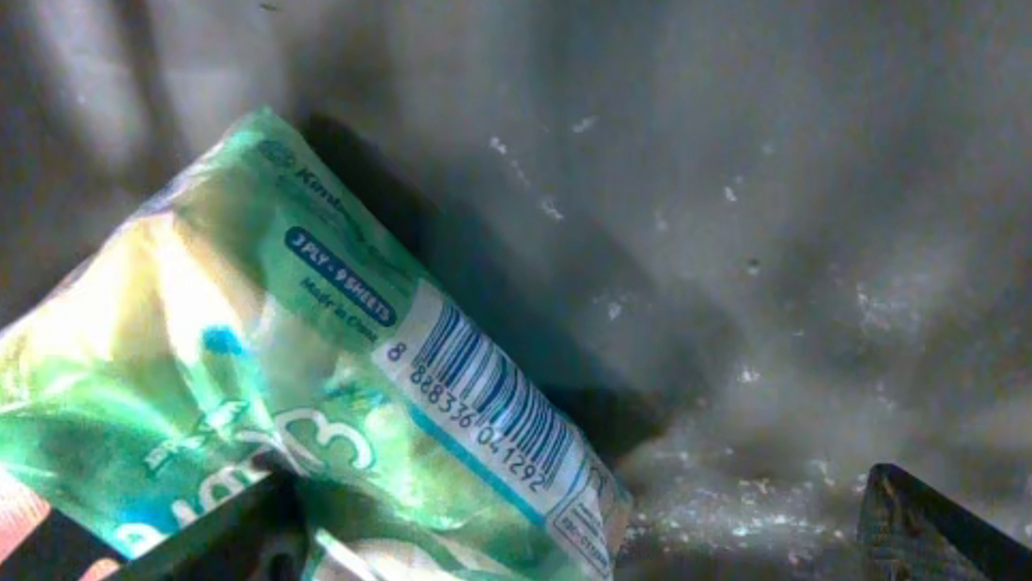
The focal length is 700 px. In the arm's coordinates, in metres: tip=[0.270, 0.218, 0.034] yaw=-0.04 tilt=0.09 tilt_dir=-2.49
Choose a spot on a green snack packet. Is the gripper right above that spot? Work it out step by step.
Green snack packet: pixel (253, 334)
Where the gripper would land: (580, 490)
Gap right in the image ≈ -0.036 m
Gap up in the image ≈ 0.032 m
Image right, in the arm's axes = (cos(yaw), sin(yaw)) = (cos(-0.04), sin(-0.04)) = (0.999, -0.040)
Image up, in the arm's axes = (-sin(yaw), cos(yaw)) = (0.040, 0.999)
Move = gap right × image right + gap up × image up = -0.036 × (0.999, -0.040) + 0.032 × (0.040, 0.999) = (-0.035, 0.033) m
New position = tip + move = (0.270, 0.218) + (-0.035, 0.033) = (0.235, 0.251) m
Distance to move = √((-0.035)² + 0.033²) = 0.048 m
Lined up (within 0.02 m)? 0.048 ≥ 0.02, so no
